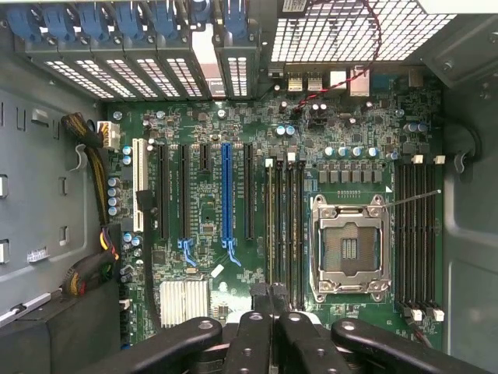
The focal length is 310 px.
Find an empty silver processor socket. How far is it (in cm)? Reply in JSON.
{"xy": [349, 247], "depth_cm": 29.2}
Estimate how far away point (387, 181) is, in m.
0.293
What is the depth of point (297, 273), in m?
0.292
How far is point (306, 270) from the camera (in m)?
0.294
